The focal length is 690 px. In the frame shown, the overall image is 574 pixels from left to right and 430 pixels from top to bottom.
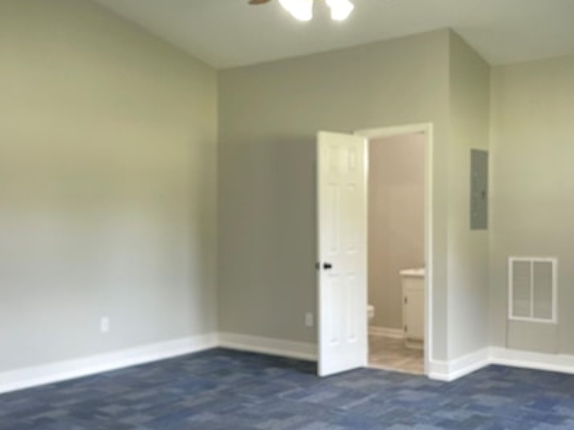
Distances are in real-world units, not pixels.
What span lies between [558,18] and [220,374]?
393 cm

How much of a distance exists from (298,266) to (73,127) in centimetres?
245

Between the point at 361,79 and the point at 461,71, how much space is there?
865 millimetres

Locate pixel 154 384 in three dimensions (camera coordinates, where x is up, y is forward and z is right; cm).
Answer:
(-138, 552, -108)

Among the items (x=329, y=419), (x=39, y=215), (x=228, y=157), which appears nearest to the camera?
(x=329, y=419)

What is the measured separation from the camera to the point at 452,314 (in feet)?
18.9

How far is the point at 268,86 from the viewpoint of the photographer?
6813mm

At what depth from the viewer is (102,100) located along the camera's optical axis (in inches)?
238

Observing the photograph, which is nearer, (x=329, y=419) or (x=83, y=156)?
(x=329, y=419)

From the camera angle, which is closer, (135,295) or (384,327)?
(135,295)

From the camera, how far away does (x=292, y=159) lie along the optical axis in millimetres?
6694

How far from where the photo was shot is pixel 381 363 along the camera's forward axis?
20.8 ft

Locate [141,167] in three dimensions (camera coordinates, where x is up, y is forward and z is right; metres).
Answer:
(0.44, 6.39, -1.37)

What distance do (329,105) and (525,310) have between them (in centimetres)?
257

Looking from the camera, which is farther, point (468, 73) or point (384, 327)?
point (384, 327)

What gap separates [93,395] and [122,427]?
0.87 m

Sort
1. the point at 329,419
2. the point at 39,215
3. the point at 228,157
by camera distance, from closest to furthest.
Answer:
the point at 329,419, the point at 39,215, the point at 228,157

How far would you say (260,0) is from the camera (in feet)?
13.2

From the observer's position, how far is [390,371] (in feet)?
19.7

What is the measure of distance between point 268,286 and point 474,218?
207 centimetres

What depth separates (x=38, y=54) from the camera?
18.1 feet

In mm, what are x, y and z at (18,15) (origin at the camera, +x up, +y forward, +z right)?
(1585, 5376, -2134)

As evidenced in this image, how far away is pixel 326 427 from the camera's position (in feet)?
14.5
